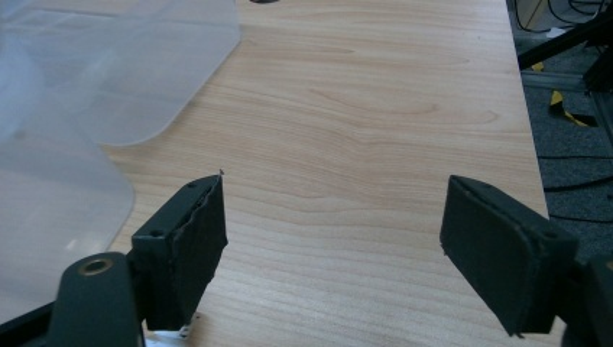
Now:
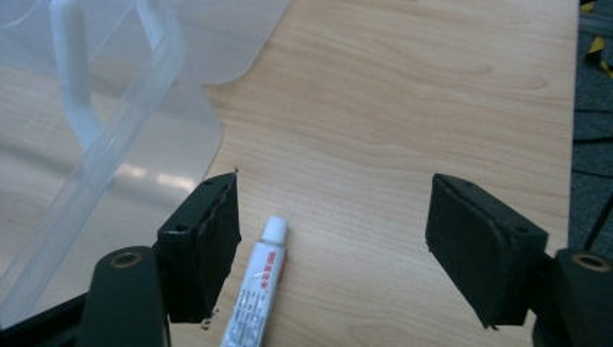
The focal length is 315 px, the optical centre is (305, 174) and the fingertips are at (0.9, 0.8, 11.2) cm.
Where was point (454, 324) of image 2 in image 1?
out of view
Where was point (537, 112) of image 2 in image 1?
[493, 146]
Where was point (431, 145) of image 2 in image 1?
[377, 193]
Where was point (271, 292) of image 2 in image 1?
out of view
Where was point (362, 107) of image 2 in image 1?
[296, 159]
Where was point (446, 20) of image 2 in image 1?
[383, 67]
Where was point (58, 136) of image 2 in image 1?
out of view
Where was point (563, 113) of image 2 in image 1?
[523, 145]
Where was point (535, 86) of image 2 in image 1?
[487, 119]
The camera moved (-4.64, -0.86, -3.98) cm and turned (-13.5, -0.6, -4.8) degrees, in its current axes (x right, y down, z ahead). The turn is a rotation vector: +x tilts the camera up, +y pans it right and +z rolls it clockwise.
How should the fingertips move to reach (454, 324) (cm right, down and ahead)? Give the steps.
Same point in image 1: out of view, so can't triangulate
Depth ≈ 19.1 cm
Right of the camera ≈ 9.2 cm
Down from the camera ≈ 9.2 cm
Offset = (right, down, depth) − fingertips = (9.2, 9.2, 19.1) − (0.9, 0.8, 11.2) = (8.3, 8.4, 7.9) cm
Is that point where the fingertips would close? no
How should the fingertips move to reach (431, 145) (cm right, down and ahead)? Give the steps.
Same point in image 1: (377, 193)
Lens distortion: small
Without the rotation = (377, 193) rotated by (13.5, 0.6, 4.8) degrees = (383, 124)
Parallax in x = 383 − 431 = -48 px
Pixels from centre = 383 − 305 = 78 px
Depth = (focal length × move right − pixels from centre × move ahead) / parallax = (315 × (-4.64) − 78 × (-3.98)) / (-48) = (-1461.6 − (-310.44)) / (-48) = -1151.16 / (-48) = 24.0 cm
Right of the camera = (x − centre x) × depth / focal length = (431 − 305) × 24.0 / 315 = 9.6 cm
Down from the camera = (y − centre y) × depth / focal length = (145 − 174) × 24.0 / 315 = -2.2 cm
Offset = (right, down, depth) − fingertips = (9.6, -2.2, 24.0) − (0.9, 0.8, 11.2) = (8.7, -3.0, 12.8) cm
Is that point where the fingertips would close? no
